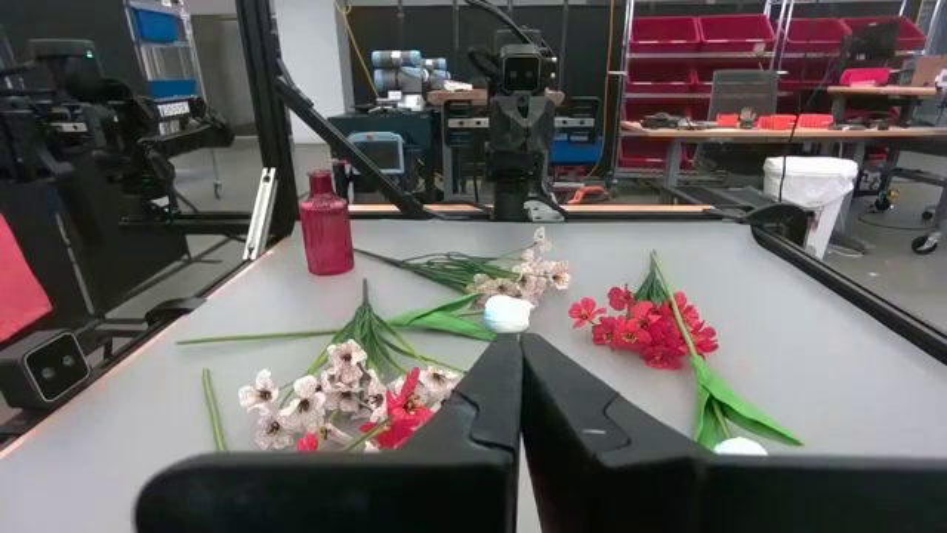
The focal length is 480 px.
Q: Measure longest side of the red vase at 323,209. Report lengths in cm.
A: Approximately 13 cm.
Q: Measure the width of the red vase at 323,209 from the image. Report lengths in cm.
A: 6 cm or so.
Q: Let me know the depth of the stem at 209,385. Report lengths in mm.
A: 386 mm.
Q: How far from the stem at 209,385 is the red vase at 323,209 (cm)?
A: Around 26 cm, point to point.
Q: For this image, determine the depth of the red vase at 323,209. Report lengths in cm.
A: Estimated at 58 cm.
